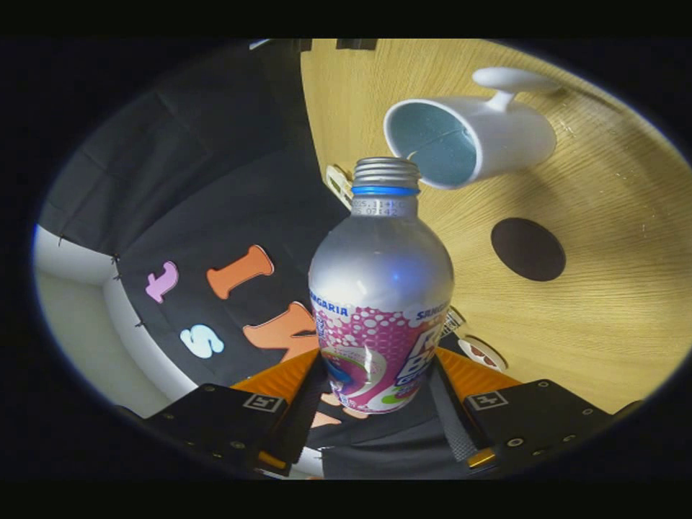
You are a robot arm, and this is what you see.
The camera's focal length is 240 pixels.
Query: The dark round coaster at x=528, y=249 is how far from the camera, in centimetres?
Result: 16.3 centimetres
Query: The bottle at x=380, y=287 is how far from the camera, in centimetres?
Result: 7.8 centimetres
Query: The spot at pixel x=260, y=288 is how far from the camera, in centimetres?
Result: 67.4 centimetres
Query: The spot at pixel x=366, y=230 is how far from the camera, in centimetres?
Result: 8.6 centimetres
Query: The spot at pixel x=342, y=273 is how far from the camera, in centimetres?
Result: 8.3 centimetres
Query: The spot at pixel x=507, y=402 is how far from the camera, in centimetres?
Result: 5.3 centimetres
